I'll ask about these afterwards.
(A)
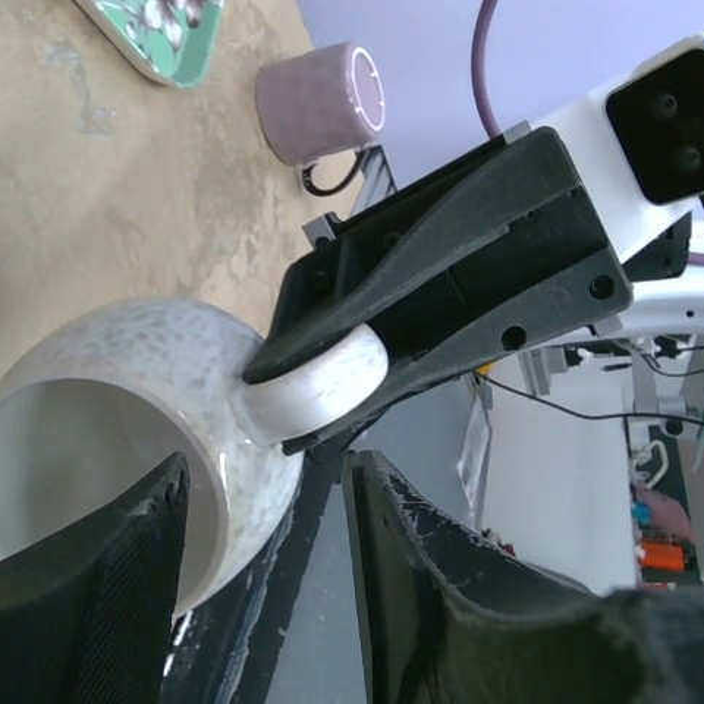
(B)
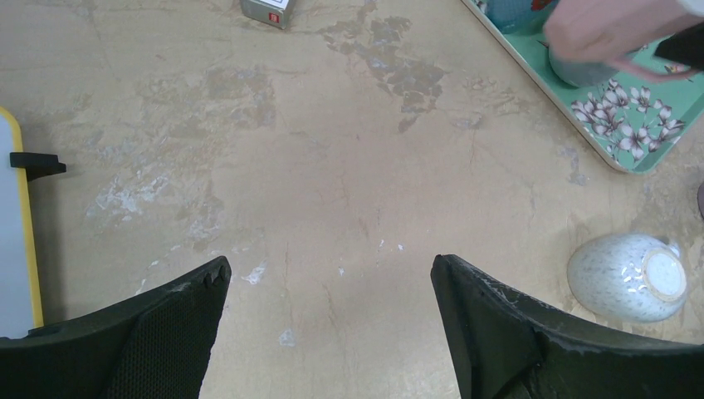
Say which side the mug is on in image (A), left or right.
Left.
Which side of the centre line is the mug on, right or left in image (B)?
Right.
